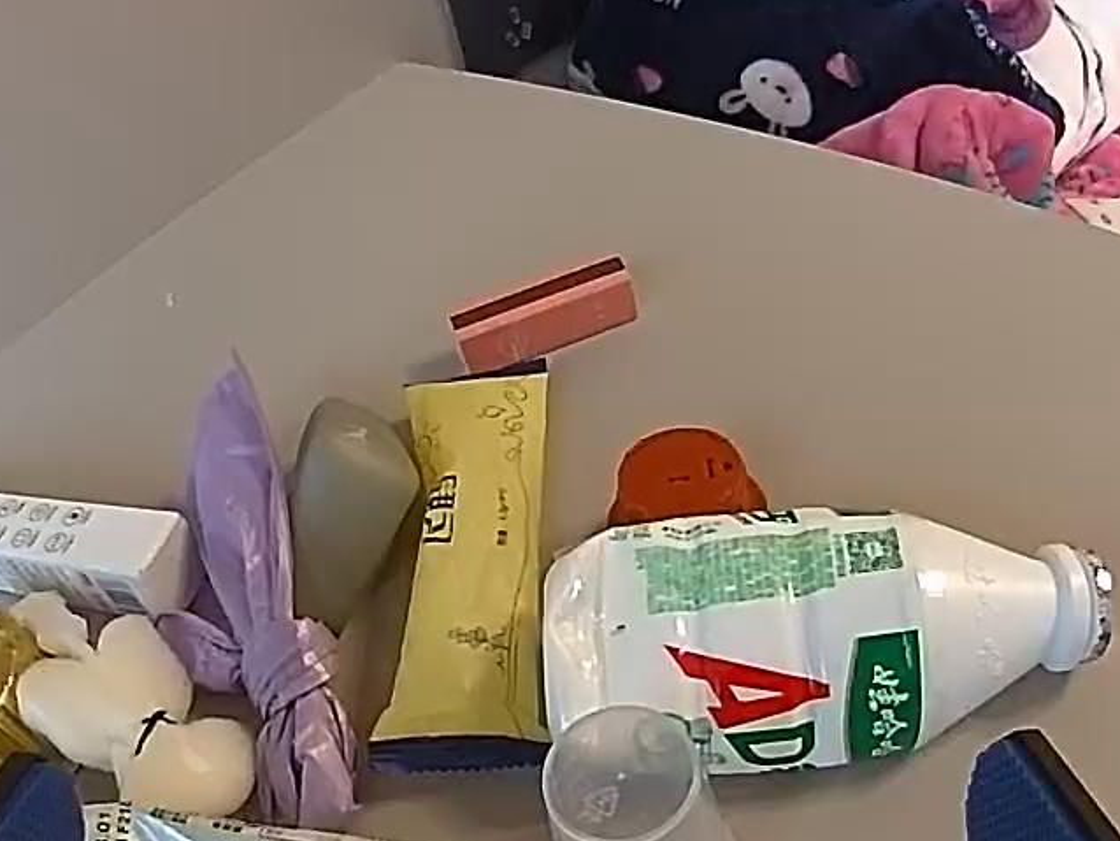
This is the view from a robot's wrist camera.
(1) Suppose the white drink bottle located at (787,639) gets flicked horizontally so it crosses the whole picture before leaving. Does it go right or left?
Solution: Left.
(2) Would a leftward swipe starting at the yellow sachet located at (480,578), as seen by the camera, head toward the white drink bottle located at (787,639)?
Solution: No.
